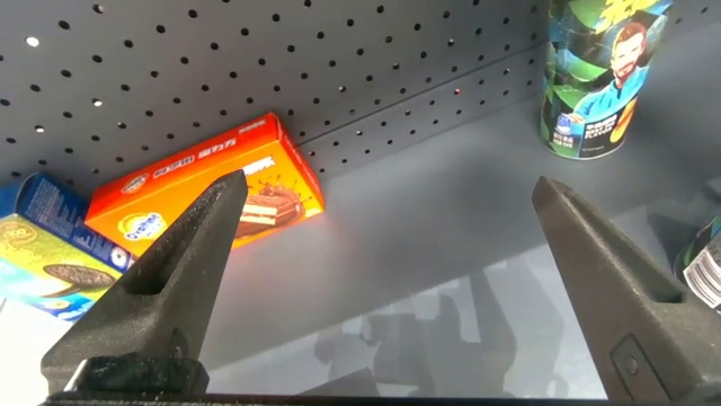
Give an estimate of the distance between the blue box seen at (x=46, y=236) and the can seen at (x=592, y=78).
415 mm
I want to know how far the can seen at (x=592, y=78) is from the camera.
268 mm
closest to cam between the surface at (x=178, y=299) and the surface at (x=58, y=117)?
the surface at (x=178, y=299)
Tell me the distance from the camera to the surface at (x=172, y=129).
308 mm
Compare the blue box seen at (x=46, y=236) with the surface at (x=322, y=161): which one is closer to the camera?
the blue box seen at (x=46, y=236)
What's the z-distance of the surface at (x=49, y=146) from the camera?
287 mm
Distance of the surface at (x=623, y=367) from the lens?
85 mm
